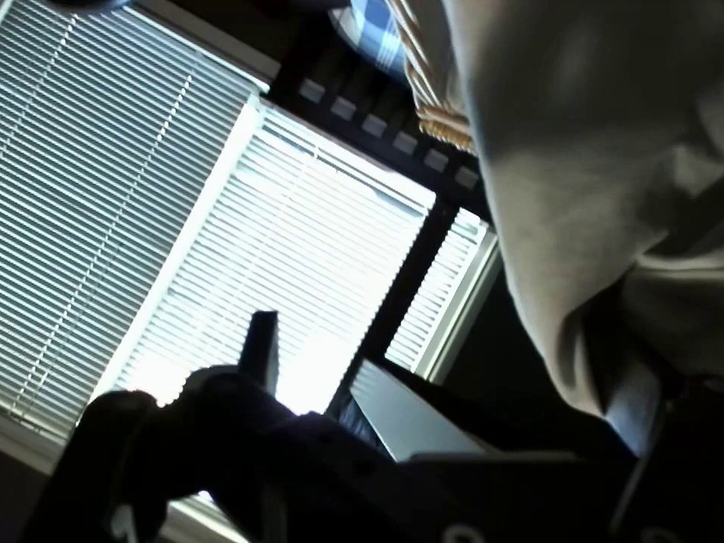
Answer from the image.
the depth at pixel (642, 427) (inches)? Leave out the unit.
5.3

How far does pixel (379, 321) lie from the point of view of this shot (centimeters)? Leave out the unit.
152.4

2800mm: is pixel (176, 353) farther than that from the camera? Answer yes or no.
No

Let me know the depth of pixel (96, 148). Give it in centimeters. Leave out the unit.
149.7

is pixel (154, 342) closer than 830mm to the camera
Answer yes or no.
No

